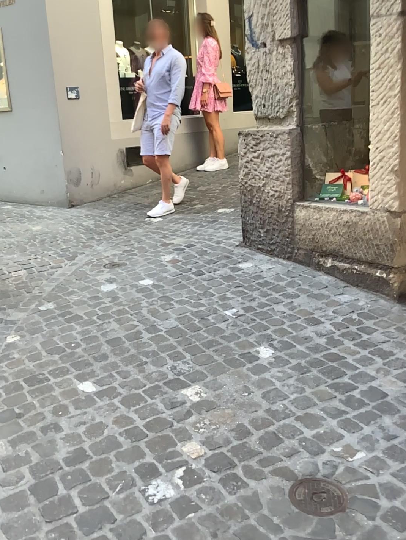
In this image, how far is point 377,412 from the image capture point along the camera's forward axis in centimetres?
237

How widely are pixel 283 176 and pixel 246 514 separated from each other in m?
2.48

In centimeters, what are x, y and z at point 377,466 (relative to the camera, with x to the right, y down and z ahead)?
(58, 66, 206)

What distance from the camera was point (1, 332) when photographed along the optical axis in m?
3.22

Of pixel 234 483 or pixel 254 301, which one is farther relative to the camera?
pixel 254 301

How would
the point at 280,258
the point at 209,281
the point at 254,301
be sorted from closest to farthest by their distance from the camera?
the point at 254,301, the point at 209,281, the point at 280,258

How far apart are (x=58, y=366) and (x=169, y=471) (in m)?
0.95

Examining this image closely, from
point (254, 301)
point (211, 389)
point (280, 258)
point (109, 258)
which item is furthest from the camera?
point (109, 258)

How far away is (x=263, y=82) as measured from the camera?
12.8ft

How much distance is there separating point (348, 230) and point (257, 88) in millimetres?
1160

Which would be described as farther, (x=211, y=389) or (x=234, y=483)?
(x=211, y=389)

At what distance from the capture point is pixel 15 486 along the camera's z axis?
202cm

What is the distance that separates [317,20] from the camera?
3738 mm

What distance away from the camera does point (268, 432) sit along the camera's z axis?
2276mm

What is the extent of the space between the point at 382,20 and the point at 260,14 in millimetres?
907

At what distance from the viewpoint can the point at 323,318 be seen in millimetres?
3178

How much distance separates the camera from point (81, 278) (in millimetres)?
4007

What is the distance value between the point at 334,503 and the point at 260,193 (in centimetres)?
250

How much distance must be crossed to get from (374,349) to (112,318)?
4.54 feet

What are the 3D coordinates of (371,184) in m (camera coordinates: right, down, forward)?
(0.92, -0.47, 3.34)

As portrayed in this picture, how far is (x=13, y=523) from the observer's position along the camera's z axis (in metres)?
1.86

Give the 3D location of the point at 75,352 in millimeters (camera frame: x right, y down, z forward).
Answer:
(-623, 404, 2951)
